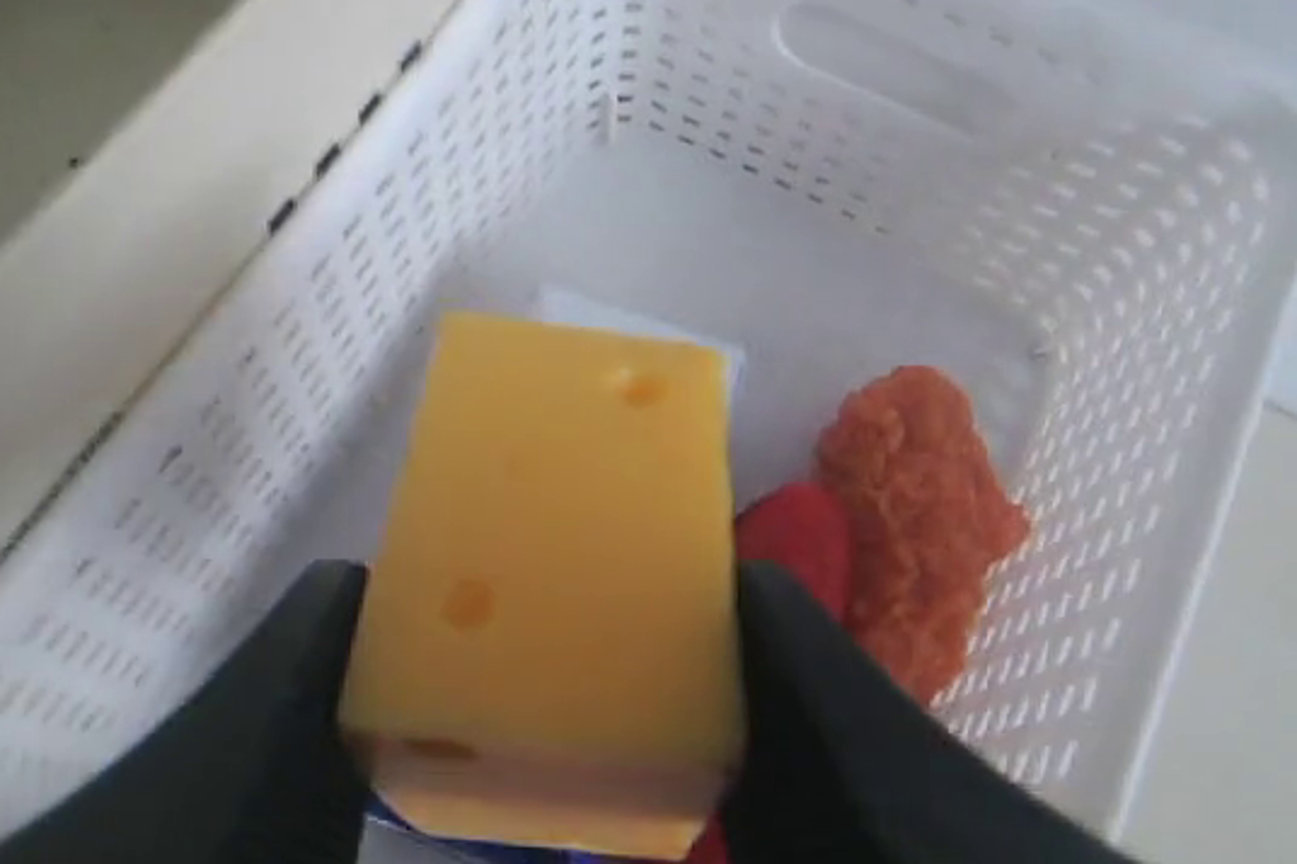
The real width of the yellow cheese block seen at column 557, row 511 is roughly 1.3 inches.
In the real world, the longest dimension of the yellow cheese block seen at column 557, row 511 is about 2.1 inches.
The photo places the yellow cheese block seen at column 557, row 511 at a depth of 4.4 inches.
